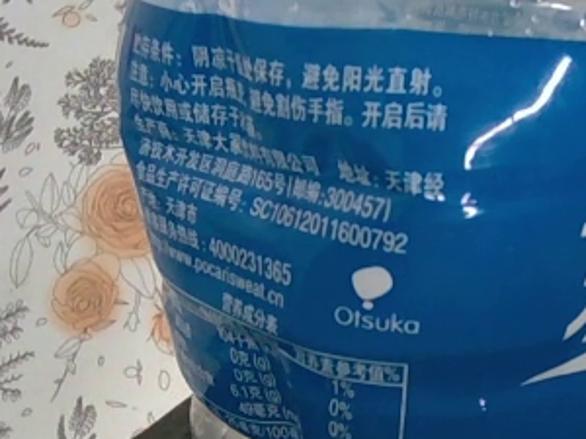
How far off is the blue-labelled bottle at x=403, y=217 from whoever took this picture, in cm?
6.3 cm
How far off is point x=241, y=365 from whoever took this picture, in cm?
8.0 cm
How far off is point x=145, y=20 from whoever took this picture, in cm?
7.5 cm
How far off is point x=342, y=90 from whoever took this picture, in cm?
6.3 cm
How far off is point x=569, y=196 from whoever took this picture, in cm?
6.3 cm
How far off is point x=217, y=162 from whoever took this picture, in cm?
7.2 cm
